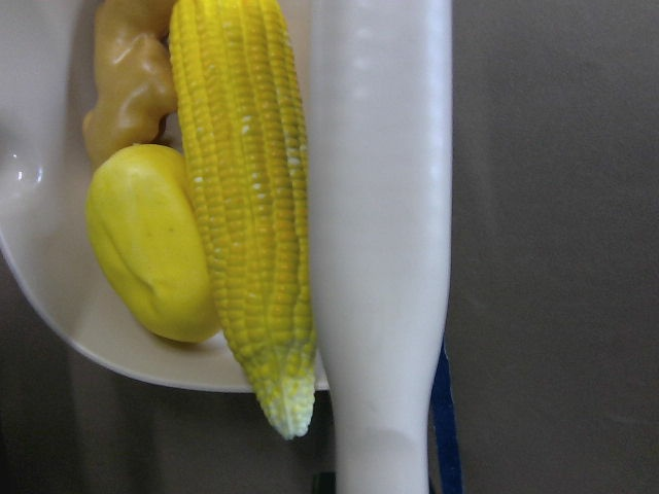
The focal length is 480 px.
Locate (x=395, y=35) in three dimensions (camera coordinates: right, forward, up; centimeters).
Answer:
(1.5, 10.6, 4.7)

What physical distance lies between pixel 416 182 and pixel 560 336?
13.5 centimetres

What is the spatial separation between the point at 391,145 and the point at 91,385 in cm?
28.2

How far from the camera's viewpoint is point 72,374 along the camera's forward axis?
0.309m

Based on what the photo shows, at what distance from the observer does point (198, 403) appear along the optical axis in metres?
0.273

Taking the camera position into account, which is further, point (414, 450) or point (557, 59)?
point (557, 59)

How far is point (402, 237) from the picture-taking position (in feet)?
0.345

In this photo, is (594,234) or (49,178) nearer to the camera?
(594,234)

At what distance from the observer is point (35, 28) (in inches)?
8.35

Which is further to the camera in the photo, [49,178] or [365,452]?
[49,178]

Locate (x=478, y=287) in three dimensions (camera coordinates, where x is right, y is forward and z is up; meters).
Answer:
(0.066, 0.214, -0.019)

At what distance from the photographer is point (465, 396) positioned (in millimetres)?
217

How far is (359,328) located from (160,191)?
0.418ft

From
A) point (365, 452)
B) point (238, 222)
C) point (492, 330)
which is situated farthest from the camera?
point (492, 330)

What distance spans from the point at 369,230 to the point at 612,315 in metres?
0.143

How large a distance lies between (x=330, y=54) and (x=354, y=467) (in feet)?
0.308

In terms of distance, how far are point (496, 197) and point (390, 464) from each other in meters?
0.141

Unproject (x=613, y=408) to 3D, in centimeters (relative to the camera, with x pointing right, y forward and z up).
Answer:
(11.6, 19.5, -6.7)

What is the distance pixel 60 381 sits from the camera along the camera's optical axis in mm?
314

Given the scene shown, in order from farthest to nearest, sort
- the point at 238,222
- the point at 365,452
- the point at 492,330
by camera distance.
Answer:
the point at 492,330 → the point at 238,222 → the point at 365,452

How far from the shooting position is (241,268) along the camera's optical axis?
188 mm

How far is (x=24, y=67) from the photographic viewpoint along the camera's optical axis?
0.211 m

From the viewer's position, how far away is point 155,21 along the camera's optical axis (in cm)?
21.3
